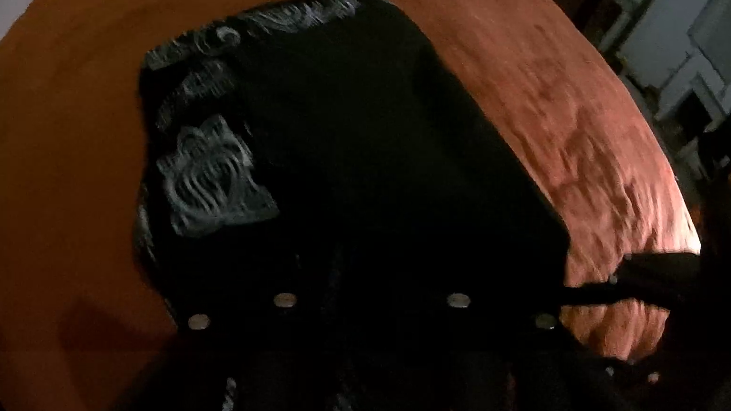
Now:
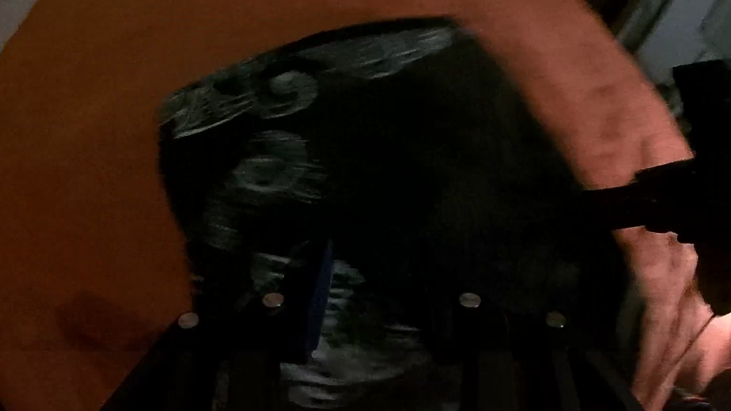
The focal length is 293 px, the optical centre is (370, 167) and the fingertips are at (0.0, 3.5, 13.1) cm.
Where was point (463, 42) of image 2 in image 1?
[378, 10]
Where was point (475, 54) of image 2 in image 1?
[390, 20]
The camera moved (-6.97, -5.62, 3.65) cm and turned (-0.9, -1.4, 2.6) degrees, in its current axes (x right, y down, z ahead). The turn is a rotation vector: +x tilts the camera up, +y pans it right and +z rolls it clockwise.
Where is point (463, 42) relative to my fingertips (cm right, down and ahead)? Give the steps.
In image 1: (378, 10)
Lens distortion: too large to triangulate
Estimated depth ≈ 21.5 cm
Right of the camera ≈ 7.6 cm
Down from the camera ≈ -10.2 cm
From the fingertips = (right, down, depth) - fingertips = (7.6, -10.2, 21.5) - (0.0, 3.5, 13.1) = (7.6, -13.7, 8.4) cm
Would the fingertips close on that exact spot? no
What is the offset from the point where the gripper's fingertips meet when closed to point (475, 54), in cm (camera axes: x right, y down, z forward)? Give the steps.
In image 1: (390, 20)
Lens distortion: too large to triangulate
Estimated depth ≈ 21.3 cm
Right of the camera ≈ 8.5 cm
Down from the camera ≈ -9.2 cm
From the fingertips = (right, down, depth) - fingertips = (8.5, -9.2, 21.3) - (0.0, 3.5, 13.1) = (8.5, -12.7, 8.2) cm
Would the fingertips close on that exact spot? no
